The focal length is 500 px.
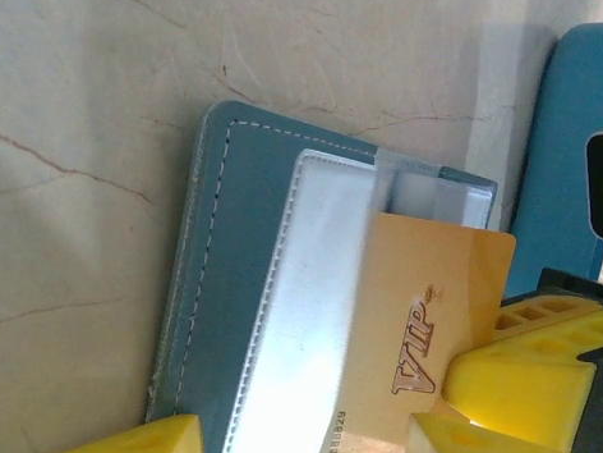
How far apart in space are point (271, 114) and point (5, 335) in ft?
0.17

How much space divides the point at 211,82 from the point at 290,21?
0.02m

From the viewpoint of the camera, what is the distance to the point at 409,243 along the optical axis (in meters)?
0.13

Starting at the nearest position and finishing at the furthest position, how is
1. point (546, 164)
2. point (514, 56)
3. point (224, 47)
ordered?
point (224, 47), point (514, 56), point (546, 164)

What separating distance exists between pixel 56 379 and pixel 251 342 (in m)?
0.03

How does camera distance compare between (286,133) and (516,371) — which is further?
(516,371)

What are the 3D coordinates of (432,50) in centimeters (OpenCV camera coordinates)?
(3.9, -5.3, 15.3)

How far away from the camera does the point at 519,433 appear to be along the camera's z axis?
14.0 cm

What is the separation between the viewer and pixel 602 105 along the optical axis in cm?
24.7

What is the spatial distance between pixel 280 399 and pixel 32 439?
0.160ft

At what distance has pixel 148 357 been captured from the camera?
8.5 centimetres

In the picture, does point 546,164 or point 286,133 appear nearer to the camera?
point 286,133

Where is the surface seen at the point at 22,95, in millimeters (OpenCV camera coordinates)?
(-34, -16, 61)

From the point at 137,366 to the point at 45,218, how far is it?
0.102 feet

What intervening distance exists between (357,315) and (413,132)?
0.204ft

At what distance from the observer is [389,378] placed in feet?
0.45

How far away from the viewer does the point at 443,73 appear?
0.16 metres

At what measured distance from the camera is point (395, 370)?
13.7 cm

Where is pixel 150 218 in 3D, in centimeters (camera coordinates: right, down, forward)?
(-2.4, -0.1, 8.0)

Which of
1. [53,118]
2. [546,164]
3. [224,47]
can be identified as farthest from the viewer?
[546,164]

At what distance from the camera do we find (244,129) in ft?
0.26

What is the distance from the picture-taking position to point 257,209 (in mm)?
85
